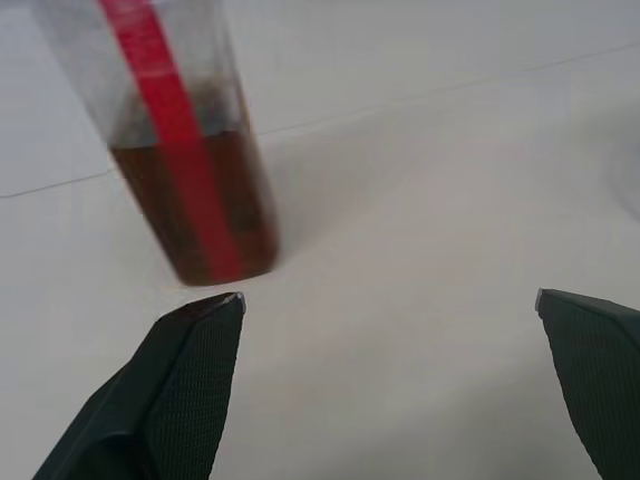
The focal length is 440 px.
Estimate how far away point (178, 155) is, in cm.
14.0
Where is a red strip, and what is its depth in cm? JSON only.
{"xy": [135, 22], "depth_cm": 11.3}
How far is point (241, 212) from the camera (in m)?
0.161
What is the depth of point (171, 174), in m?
0.144
